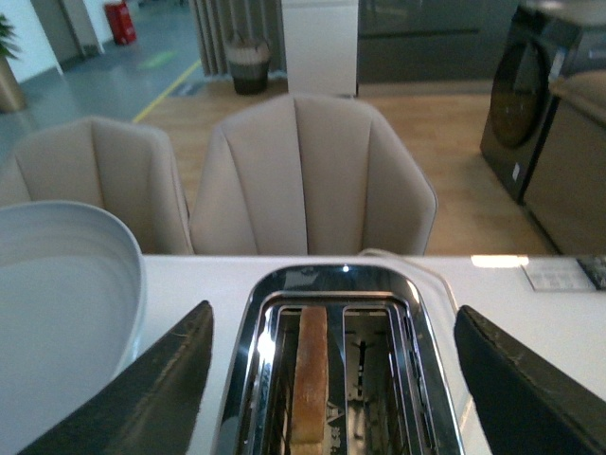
the spot at <421, 173> vs the spot at <84, 222> nearer: the spot at <84, 222>
the spot at <88, 184> vs the spot at <529, 319> nearer: the spot at <529, 319>
camera-to-spot at <347, 150> distance: 795 millimetres
d(the spot at <84, 222>, the spot at <529, 319>): 558 millimetres
measured distance the spot at <350, 210> to the spot at <347, 150>: 132 millimetres
3D dist the spot at <421, 173> to the spot at <88, 184>: 700 millimetres
the spot at <350, 210> depth from viewpoint: 834 millimetres
range to the spot at <334, 220>: 847 millimetres
